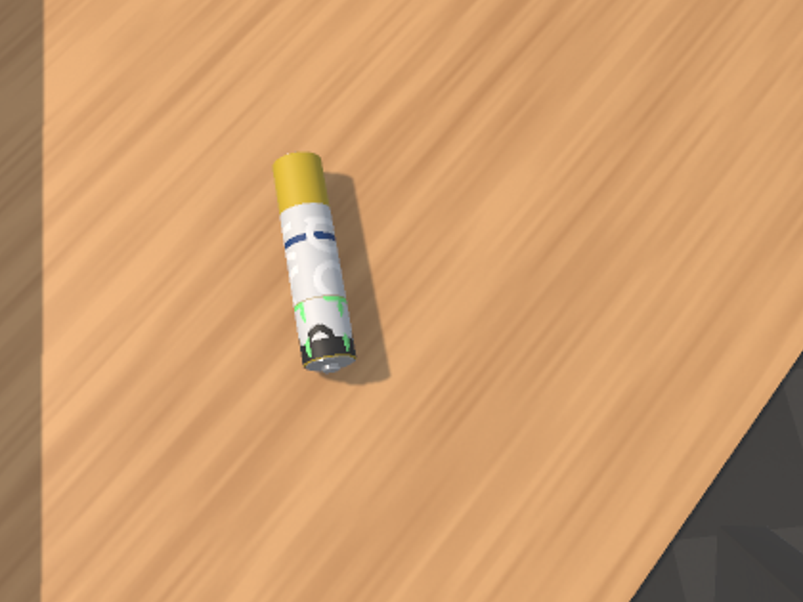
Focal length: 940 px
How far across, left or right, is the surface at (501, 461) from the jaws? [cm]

right 4.0 cm

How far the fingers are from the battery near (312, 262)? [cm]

approx. 7.4 cm

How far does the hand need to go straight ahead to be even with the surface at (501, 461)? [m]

approx. 0.058 m

